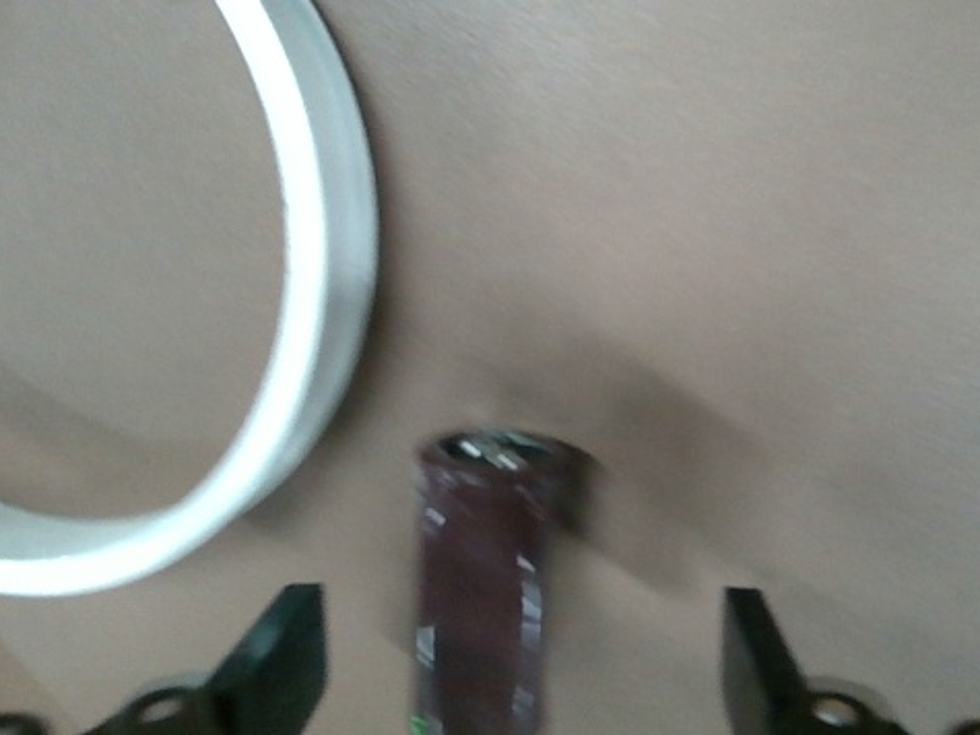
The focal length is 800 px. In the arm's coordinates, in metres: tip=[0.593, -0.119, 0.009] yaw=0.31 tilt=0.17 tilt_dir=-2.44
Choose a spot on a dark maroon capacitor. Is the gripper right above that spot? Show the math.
Dark maroon capacitor: pixel (483, 599)
Going straight down, the gripper lands at: (521, 641)
Error right in the image ≈ -0.006 m
Error up in the image ≈ 0.012 m
Image right, in the arm's axes = (cos(yaw), sin(yaw)) = (cos(0.31), sin(0.31)) = (0.952, 0.305)
Image up, in the arm's axes = (-sin(yaw), cos(yaw)) = (-0.305, 0.952)
Move = error right * image right + error up * image up = -0.006 * (0.952, 0.305) + 0.012 * (-0.305, 0.952) = (-0.009, 0.010) m
New position = tip + move = (0.593, -0.119) + (-0.009, 0.010) = (0.584, -0.109) m
Length of the move = sqrt((-0.009)^2 + 0.010^2) = 0.013 m
Lined up (within 0.02 m)? 0.013 < 0.02, so yes
